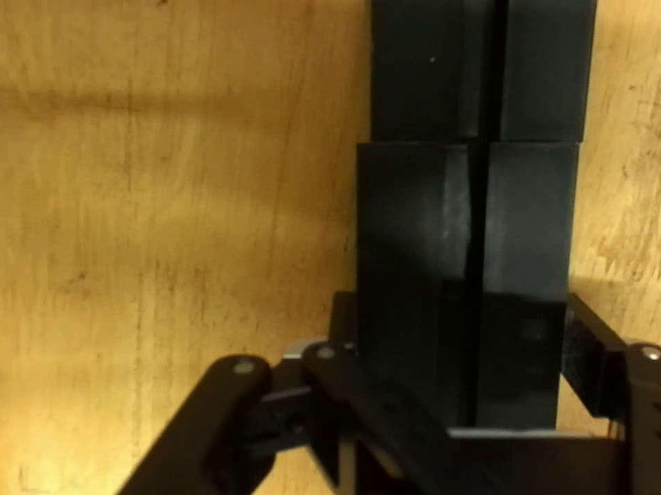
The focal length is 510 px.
Q1. From where this photo was taken, how far away is the black bar @ (529,227)?
[A] 25cm
[B] 47cm
[C] 14cm
A1. C

Q2. camera to the surface at (101,174) distance pls
[A] 17cm
[B] 12cm
A2. A

Q3. Estimate depth: the surface at (147,293).
[A] 18cm
[B] 82cm
[C] 38cm
A3. A

Q4. Tell me if the surface at (540,172) is farther away than the surface at (25,62).
[A] No
[B] Yes
A4. A

Q5. Check whether the distance from the camera to the surface at (339,106) exceeds 7cm.
[A] No
[B] Yes
A5. B

